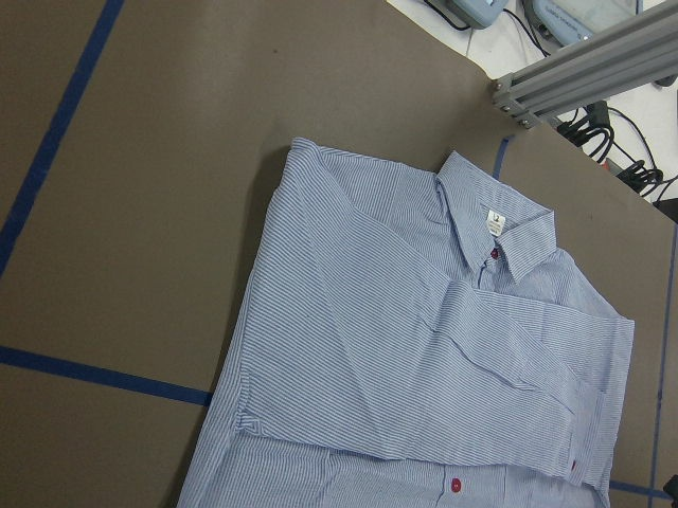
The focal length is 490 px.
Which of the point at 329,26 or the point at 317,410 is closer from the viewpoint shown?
the point at 317,410

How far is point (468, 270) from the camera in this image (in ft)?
1.671

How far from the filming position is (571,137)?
0.749m

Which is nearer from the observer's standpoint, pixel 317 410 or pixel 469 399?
pixel 317 410

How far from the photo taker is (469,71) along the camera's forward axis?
1.770 ft

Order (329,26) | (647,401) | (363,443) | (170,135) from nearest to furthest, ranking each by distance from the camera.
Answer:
(170,135)
(363,443)
(329,26)
(647,401)

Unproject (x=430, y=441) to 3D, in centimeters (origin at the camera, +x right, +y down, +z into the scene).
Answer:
(8.4, 17.2, 45.6)

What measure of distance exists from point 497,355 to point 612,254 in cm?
27.4

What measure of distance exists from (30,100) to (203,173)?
0.118 metres

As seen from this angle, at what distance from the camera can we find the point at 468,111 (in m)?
0.535

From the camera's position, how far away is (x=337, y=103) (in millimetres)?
444

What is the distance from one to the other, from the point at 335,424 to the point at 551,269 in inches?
13.09

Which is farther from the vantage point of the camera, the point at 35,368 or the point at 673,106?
the point at 673,106

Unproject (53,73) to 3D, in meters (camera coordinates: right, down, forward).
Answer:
(-0.188, -0.121, 0.323)

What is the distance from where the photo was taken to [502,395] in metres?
0.516

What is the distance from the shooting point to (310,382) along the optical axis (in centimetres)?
39.7

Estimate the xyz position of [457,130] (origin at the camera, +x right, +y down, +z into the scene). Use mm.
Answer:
(125, -134, 522)

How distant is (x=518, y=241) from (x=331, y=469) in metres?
0.315

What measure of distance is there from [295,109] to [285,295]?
6.25 inches

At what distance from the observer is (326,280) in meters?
0.416

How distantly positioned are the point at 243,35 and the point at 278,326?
23.7 centimetres

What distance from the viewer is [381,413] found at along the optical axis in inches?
16.77

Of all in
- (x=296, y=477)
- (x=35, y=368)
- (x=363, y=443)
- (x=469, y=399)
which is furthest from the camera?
(x=469, y=399)
